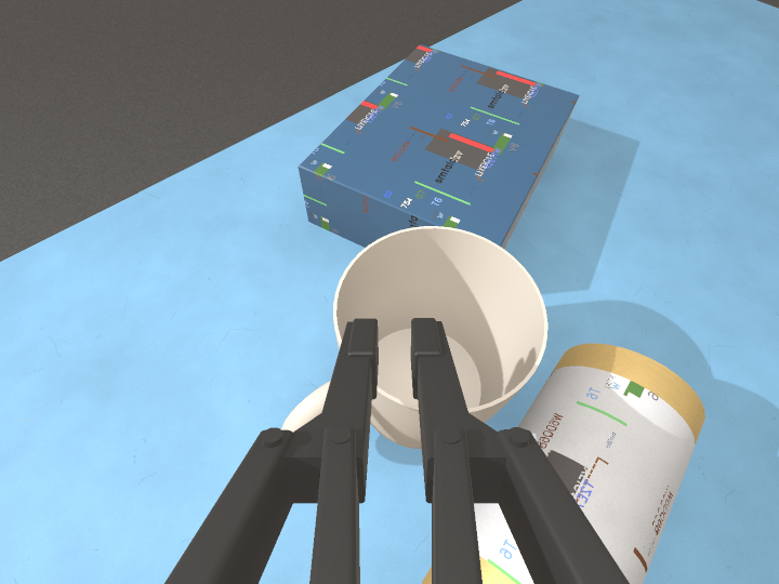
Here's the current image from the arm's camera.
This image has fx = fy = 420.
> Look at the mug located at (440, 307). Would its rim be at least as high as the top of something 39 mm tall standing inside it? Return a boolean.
true
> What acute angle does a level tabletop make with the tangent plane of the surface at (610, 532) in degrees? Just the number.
14
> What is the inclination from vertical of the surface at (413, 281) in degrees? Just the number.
4
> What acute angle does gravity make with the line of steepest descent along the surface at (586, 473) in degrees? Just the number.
75
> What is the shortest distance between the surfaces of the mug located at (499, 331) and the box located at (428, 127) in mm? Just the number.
27
